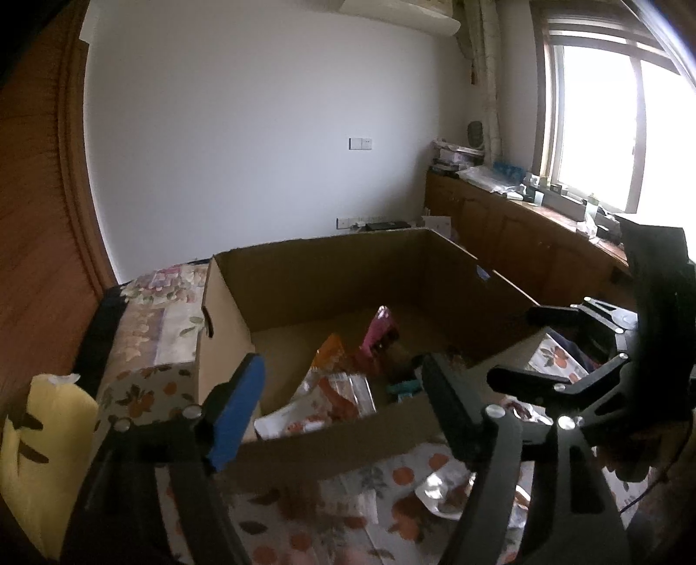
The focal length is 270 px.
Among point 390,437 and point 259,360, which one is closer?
point 259,360

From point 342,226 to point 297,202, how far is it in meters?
0.405

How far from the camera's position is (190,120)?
4.001 ft

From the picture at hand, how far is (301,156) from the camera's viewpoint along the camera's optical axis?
1.631m

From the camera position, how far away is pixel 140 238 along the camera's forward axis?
57.89 inches

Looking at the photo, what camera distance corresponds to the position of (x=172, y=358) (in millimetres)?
587

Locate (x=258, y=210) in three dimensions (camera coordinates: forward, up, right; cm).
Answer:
(173.0, 54.6, -60.8)

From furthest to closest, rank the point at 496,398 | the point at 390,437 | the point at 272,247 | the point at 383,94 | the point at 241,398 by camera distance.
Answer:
the point at 383,94 > the point at 272,247 > the point at 496,398 > the point at 390,437 > the point at 241,398

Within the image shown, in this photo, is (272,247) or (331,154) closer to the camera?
(272,247)

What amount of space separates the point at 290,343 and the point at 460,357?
0.753 feet

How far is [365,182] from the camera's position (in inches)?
74.40

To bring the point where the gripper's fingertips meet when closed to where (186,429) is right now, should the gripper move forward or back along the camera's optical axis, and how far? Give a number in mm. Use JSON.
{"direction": "back", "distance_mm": 69}

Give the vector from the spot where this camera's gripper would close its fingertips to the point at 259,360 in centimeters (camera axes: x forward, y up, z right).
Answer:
(-2.0, 0.4, -3.8)

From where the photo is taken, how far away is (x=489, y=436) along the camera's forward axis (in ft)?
0.212

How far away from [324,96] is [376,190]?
823mm

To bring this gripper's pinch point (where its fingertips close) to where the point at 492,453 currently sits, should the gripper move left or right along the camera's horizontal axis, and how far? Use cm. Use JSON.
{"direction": "right", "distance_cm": 3.9}

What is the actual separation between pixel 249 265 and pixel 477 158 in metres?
2.055

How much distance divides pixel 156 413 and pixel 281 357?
18.0cm

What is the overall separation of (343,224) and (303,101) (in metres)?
0.983

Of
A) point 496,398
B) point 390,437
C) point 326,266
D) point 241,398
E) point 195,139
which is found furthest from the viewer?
point 195,139

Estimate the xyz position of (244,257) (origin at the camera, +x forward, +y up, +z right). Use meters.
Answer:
(0.305, 0.039, -0.122)

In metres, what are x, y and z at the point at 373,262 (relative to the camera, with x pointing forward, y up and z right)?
(0.373, 0.038, 0.038)

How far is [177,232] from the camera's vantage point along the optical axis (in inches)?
61.91

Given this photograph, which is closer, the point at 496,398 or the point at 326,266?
the point at 496,398

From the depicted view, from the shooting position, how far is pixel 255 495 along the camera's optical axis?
17.8cm

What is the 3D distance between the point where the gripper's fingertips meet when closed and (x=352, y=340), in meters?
0.227

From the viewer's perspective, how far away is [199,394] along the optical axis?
137mm
